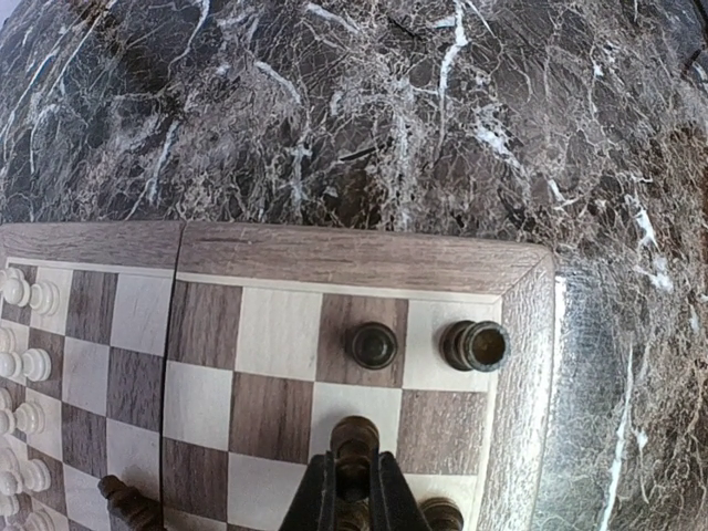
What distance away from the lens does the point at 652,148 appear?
15.4cm

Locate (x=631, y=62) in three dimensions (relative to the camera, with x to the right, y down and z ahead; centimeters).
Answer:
(17.9, -12.8, 16.6)

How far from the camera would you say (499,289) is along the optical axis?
0.126m

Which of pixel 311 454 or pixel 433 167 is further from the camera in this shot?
pixel 433 167

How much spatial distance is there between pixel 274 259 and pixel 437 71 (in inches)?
5.03

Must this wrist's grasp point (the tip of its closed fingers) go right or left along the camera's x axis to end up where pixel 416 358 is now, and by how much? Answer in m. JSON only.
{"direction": "right", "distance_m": 0.022}

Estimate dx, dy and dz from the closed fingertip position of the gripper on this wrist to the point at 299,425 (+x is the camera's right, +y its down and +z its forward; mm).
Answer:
(-18, 0, 30)

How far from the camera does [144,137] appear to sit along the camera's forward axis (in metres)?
0.183

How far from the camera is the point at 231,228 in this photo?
138mm

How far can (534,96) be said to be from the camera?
16.6cm

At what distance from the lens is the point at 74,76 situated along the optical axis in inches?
8.07

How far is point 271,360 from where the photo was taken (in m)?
0.128

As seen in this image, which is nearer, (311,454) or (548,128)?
(311,454)

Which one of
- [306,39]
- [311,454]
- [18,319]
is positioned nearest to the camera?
[311,454]

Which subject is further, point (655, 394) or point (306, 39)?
point (306, 39)

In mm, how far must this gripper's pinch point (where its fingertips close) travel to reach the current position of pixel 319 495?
25

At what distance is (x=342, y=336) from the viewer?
0.418ft

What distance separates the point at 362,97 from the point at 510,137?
2.93 inches

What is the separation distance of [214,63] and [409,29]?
0.370ft

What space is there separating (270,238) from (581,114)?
0.168 meters

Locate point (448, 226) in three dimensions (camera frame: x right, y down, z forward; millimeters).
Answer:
(44, -18, 157)

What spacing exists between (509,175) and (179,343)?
0.514 feet

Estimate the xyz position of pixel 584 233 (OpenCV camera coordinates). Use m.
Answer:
(0.110, -0.015, 0.150)

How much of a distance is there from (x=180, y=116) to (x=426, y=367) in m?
0.175

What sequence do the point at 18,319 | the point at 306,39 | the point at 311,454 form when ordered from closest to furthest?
the point at 311,454
the point at 18,319
the point at 306,39

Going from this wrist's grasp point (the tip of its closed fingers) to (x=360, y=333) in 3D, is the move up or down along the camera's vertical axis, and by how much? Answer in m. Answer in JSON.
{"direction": "up", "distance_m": 0.033}

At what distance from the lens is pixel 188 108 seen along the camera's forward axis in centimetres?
18.4
